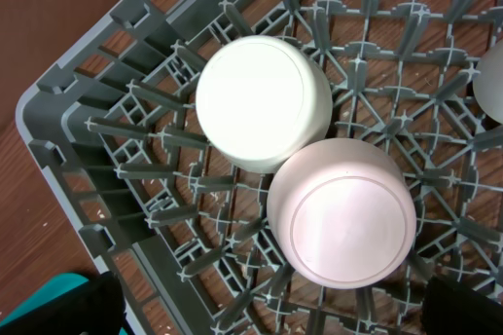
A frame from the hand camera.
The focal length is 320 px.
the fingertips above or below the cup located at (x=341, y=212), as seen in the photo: below
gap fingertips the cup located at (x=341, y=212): 5 in
